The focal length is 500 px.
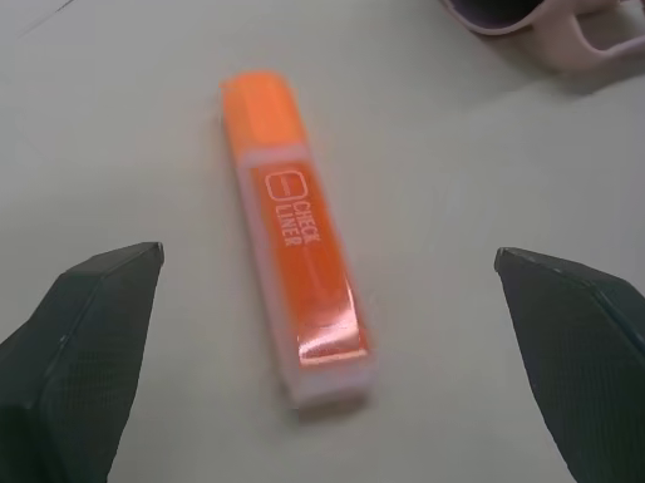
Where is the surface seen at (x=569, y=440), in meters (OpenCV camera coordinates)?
(0.037, 0.030, 0.076)

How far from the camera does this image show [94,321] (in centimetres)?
6.8

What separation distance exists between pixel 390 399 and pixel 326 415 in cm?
1.7

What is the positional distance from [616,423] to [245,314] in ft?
0.313

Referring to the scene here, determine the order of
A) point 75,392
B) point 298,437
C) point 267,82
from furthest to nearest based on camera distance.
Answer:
point 267,82 → point 298,437 → point 75,392

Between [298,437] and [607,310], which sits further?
[298,437]

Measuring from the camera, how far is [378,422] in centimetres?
12.6

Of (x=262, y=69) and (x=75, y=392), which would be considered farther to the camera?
(x=262, y=69)

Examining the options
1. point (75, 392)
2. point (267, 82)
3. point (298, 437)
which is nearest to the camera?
point (75, 392)

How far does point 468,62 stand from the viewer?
22.4 centimetres

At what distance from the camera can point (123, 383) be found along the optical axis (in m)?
0.079

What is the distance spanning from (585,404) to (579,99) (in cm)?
17.8

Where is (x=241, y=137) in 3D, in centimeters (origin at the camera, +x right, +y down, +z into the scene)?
(-2.8, -3.6, 16.8)

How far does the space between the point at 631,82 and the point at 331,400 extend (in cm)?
19.8

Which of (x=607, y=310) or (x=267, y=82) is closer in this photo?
(x=607, y=310)

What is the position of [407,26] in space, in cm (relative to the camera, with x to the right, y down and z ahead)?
(4.1, -10.4, 23.7)

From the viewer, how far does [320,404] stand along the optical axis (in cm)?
12.9

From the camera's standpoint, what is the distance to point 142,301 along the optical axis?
89 millimetres

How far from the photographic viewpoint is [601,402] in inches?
2.79

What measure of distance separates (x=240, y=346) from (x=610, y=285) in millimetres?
91

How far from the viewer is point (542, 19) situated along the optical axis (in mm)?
217

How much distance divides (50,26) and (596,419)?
0.837 feet

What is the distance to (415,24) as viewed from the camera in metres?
0.238
